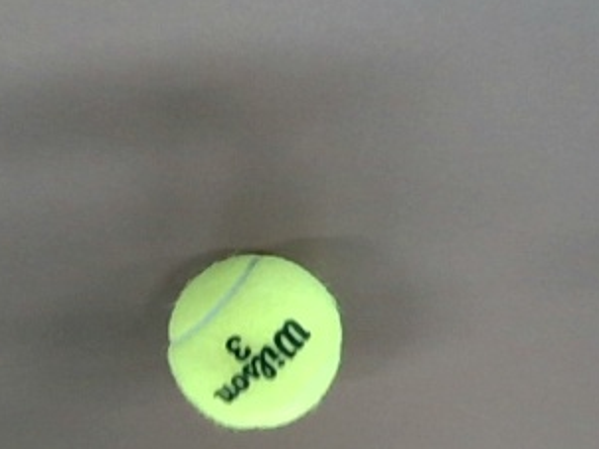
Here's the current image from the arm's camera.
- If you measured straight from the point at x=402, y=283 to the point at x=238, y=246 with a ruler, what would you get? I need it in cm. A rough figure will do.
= 7
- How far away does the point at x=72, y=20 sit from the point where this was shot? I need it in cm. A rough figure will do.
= 29
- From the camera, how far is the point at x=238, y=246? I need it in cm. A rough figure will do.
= 32
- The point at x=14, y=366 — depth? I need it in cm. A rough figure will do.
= 34
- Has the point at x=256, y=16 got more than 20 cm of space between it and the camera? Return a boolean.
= true
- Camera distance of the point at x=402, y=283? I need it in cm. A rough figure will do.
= 33
